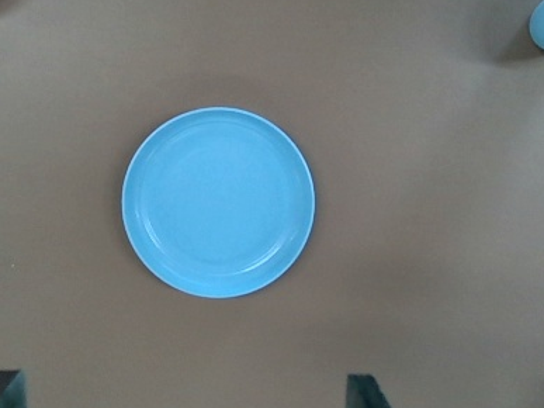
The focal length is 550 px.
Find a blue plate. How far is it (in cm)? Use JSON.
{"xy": [218, 187], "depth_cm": 57.9}
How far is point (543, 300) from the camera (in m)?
0.60
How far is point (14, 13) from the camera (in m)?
0.56
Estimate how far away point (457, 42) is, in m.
0.56
